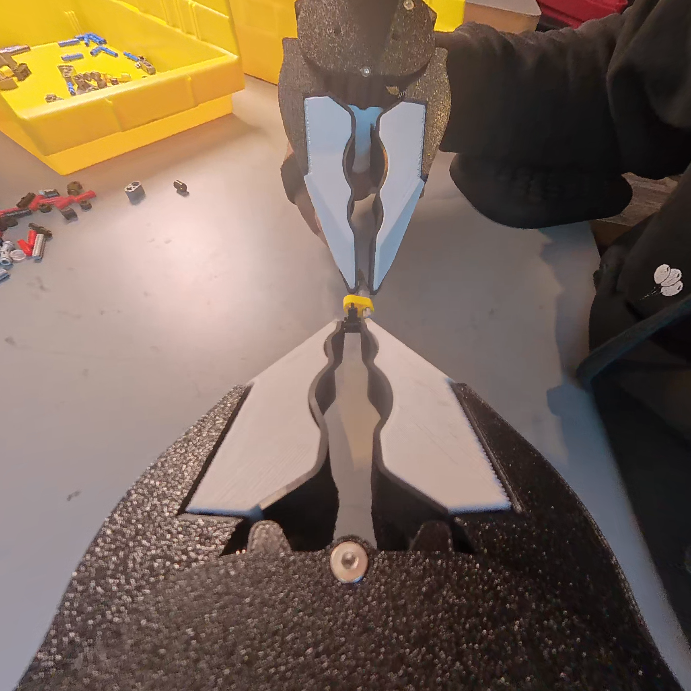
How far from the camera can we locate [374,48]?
0.174 meters

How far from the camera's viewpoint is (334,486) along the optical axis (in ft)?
0.546

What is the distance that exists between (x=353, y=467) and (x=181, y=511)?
123 mm

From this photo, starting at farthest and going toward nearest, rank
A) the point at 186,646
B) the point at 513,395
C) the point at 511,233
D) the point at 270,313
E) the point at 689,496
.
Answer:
the point at 511,233 → the point at 270,313 → the point at 513,395 → the point at 689,496 → the point at 186,646

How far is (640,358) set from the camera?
173 mm

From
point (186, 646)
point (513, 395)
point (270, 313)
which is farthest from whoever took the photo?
point (270, 313)

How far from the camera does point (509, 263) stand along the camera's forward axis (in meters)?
0.275

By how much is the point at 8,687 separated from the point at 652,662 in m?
0.207

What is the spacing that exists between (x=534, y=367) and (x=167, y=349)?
243 mm

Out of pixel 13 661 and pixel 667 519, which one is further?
pixel 667 519

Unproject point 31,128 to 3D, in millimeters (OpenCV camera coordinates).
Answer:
(-225, -155, 249)

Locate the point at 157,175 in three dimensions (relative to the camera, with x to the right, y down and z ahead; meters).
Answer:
(-0.169, -0.152, 0.307)

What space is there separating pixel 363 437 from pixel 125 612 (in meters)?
0.143

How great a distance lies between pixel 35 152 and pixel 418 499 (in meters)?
0.408

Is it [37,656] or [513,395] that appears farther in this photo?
[513,395]

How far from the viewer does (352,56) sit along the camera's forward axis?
174 millimetres

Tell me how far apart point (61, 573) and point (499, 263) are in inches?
13.14

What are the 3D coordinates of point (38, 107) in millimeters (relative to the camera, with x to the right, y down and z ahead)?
(-221, -172, 251)

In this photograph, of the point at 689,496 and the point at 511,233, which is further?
the point at 511,233

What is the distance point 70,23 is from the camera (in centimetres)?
43.4

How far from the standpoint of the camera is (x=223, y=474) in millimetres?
70

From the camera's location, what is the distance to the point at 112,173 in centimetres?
30.3

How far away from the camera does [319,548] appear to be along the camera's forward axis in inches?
6.03
